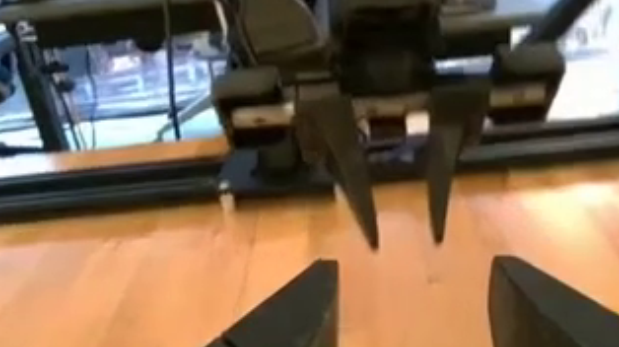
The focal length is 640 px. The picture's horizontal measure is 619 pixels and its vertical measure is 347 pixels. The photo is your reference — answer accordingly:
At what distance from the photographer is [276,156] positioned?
617 mm

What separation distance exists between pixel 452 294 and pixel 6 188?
48.1cm

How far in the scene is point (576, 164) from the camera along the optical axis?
0.60m

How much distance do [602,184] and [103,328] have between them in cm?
43.4

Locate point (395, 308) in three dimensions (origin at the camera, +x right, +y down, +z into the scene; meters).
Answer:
(0.061, 0.095, 0.445)

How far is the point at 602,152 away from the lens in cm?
59.1

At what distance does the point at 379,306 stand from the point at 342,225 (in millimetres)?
118

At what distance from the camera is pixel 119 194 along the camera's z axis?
63.2 cm

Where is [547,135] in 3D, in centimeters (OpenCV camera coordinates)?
(23.8, -3.9, 62.2)

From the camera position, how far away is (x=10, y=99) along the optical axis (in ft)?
8.45

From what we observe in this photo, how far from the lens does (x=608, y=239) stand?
48.1cm

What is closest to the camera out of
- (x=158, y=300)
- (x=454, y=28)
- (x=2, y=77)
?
(x=158, y=300)

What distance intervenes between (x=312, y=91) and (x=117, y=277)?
0.28m

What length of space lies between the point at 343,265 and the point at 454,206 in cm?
12.5

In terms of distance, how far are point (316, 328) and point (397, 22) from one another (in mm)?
263

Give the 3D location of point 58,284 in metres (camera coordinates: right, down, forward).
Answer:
(-0.203, 0.091, 0.532)

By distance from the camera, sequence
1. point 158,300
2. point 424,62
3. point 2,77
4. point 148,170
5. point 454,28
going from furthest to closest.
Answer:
point 2,77 → point 454,28 → point 148,170 → point 158,300 → point 424,62

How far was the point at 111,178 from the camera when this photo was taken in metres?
0.67

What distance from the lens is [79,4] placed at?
0.93 meters

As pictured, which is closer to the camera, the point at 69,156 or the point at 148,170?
the point at 148,170

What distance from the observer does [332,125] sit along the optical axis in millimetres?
332

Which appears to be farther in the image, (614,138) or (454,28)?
(454,28)

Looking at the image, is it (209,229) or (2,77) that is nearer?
(209,229)
